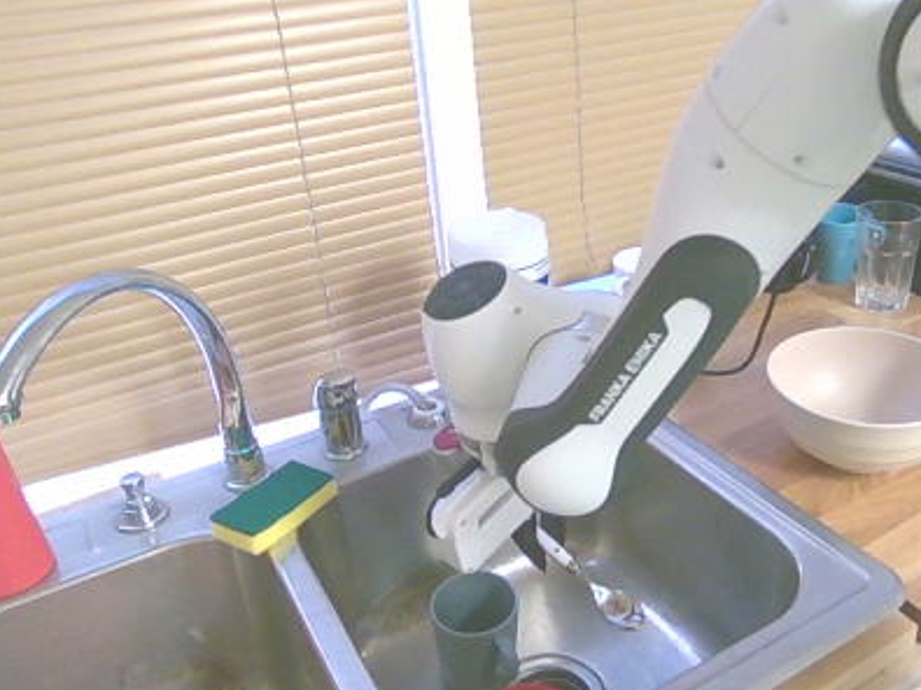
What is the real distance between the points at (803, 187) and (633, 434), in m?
0.193
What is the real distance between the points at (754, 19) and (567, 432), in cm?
28.1
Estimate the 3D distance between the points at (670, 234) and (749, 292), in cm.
5.7
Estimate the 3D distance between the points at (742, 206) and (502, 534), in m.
0.420
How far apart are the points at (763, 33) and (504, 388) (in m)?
0.344
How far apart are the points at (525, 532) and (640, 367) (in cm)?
34.6
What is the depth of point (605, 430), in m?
0.598
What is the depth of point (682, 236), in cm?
53.5
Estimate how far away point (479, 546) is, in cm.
79.1
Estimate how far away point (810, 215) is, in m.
0.535
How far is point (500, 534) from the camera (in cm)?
80.9
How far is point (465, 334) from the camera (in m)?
0.684
